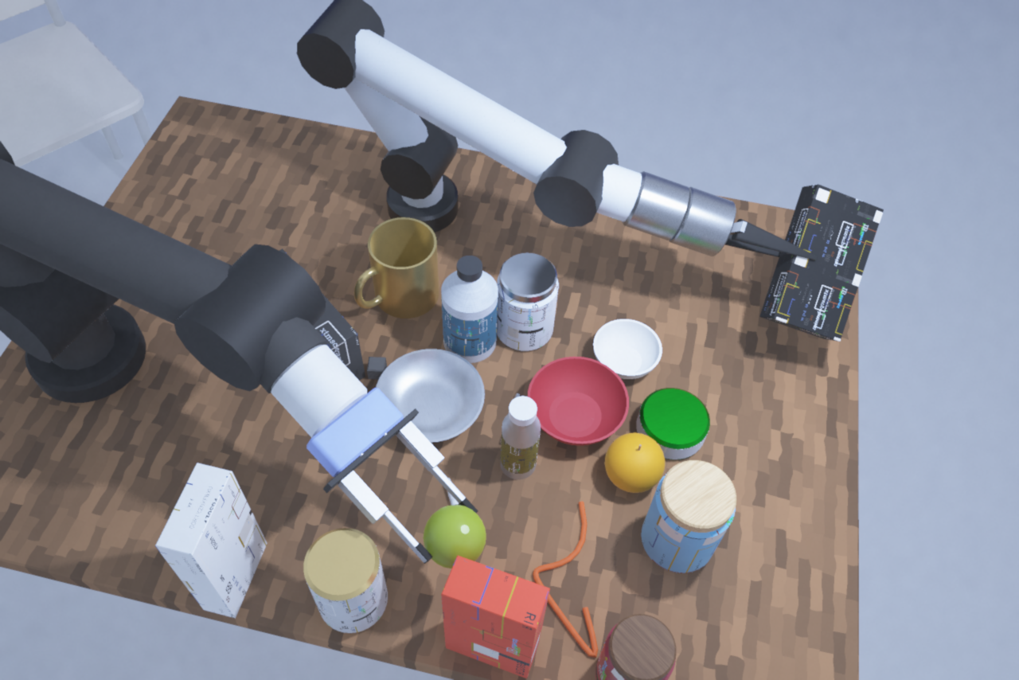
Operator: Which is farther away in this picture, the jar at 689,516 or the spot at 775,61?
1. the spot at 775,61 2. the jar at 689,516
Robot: 1
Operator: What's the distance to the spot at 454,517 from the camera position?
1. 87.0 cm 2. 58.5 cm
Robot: 1
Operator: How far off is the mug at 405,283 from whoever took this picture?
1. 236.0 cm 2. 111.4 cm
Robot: 2
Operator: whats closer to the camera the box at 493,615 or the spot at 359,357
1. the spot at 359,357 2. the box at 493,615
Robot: 2
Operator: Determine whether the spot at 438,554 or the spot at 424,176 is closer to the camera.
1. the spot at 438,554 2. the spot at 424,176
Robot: 1
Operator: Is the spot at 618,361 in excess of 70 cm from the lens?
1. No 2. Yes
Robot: 2
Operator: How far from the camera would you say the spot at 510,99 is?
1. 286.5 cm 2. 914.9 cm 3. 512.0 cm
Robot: 1
